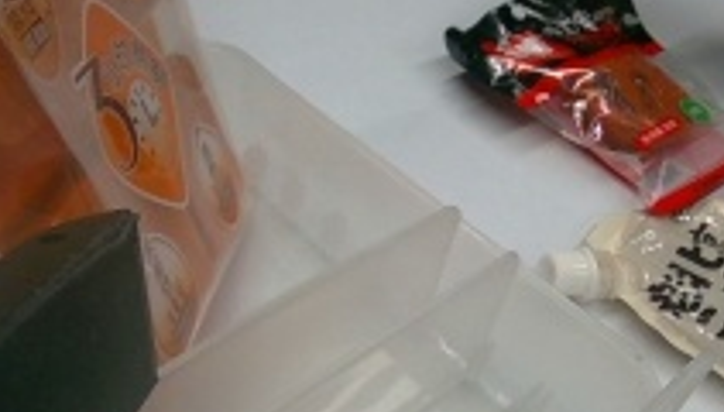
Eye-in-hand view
Would you say the spot at pixel (320,410) or the red snack pack at (629,101) is farther from the camera? -> red snack pack at (629,101)
Distance of the spot at pixel (722,163) from the lens, in cm? Roughly is fine. Digits only. -> 33
the spot at pixel (138,145) or the spot at pixel (87,331) nearer to camera -> spot at pixel (87,331)
How far is it from the spot at pixel (87,331) over to the spot at pixel (320,410), in cm? Roughly is fine. Digits only. -> 11
How far away does the spot at pixel (708,183) sit from the point where this was shot, in cm? Roughly is fine. Digits only. -> 32
So is the spot at pixel (372,29) further from the camera than 61 centimetres, would you say? -> No
